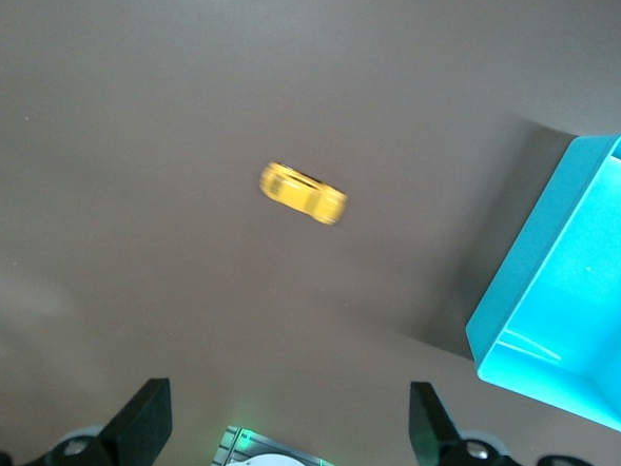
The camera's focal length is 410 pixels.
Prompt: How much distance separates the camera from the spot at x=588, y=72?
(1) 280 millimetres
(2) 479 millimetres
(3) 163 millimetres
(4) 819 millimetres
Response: (2)

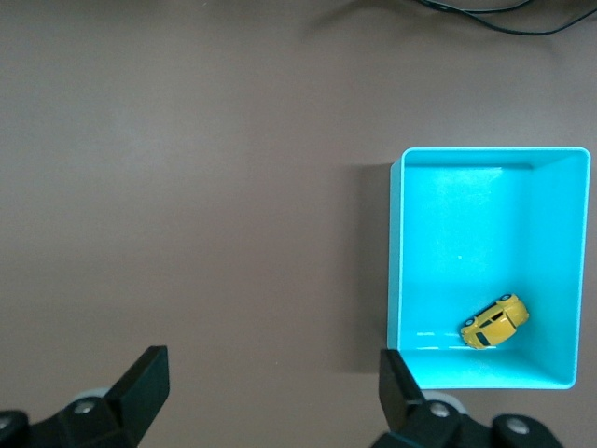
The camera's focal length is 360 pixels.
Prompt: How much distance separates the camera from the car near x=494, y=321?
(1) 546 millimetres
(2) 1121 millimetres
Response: (1)

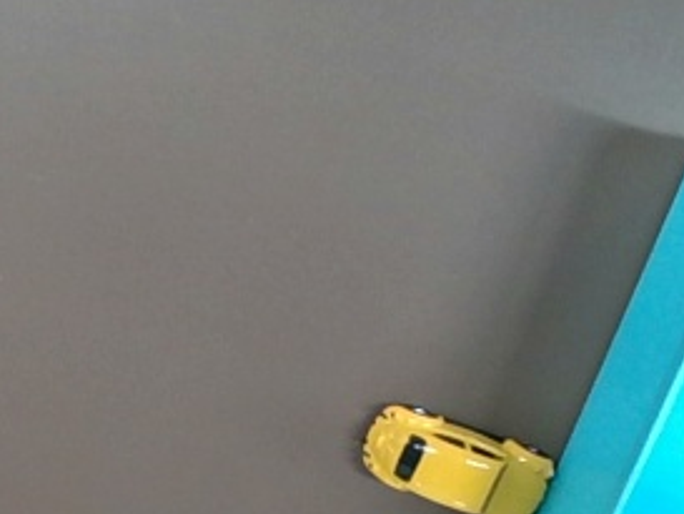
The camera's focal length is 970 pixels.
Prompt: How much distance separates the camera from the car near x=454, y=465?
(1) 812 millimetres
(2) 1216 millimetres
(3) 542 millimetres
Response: (3)

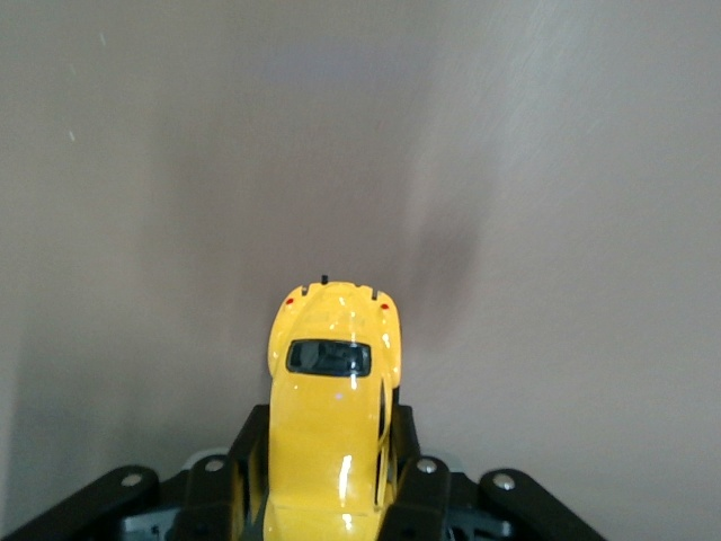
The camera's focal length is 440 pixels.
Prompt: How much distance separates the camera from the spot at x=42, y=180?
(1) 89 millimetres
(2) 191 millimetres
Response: (2)

